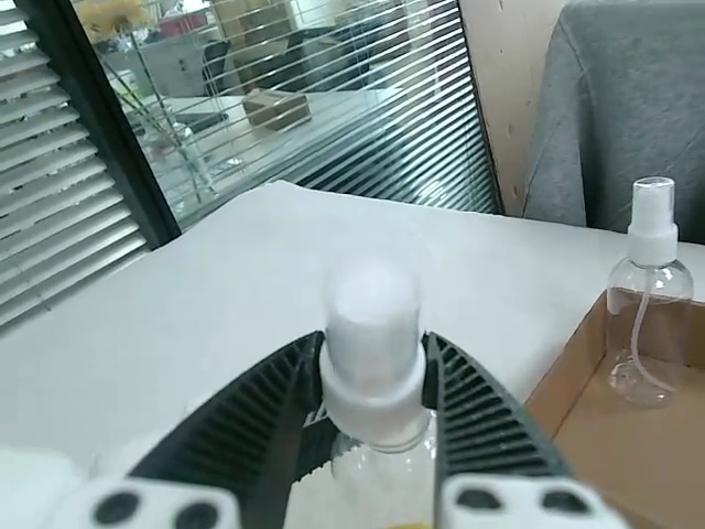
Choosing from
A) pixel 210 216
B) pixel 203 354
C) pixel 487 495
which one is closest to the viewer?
pixel 487 495

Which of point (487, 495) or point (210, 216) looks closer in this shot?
point (487, 495)

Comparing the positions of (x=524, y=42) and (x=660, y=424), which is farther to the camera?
(x=524, y=42)

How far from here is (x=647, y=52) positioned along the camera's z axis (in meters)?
0.430

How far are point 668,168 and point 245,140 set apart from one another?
0.691 meters

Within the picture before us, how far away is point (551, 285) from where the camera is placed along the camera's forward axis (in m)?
0.459

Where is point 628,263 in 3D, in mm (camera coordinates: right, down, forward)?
(167, -1, 313)

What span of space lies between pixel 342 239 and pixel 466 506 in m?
0.556

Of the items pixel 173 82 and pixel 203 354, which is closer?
pixel 203 354

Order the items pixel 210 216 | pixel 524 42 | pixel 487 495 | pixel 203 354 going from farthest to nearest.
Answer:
pixel 524 42, pixel 210 216, pixel 203 354, pixel 487 495

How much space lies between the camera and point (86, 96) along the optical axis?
0.690 meters

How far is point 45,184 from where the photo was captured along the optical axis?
67.2cm

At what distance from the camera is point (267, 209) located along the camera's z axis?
749mm

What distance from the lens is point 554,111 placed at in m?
0.530

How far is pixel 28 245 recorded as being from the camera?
663 millimetres

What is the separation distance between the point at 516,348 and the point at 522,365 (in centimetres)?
1.8

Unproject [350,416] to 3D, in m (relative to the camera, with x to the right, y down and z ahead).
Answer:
(-0.003, 0.038, 0.125)

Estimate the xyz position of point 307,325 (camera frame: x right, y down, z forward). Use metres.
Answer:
(-0.054, 0.061, 0.496)

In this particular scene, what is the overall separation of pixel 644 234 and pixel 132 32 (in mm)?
764

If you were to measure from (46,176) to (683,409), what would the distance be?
75.7 cm

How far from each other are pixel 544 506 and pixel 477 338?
14.04 inches

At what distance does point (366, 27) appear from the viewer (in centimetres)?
107.8

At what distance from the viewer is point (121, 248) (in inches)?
29.13
